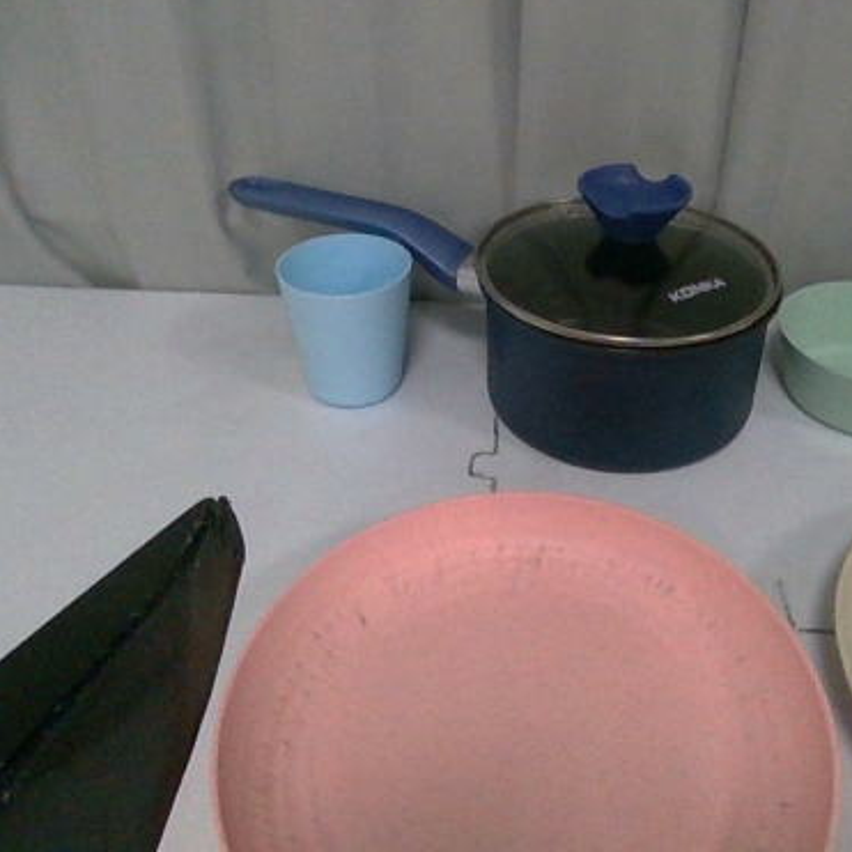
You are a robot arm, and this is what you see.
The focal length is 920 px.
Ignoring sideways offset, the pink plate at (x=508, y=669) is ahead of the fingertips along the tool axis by 7.2 inches.
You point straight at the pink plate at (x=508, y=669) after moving 0.4 inches left and 10.0 inches down.
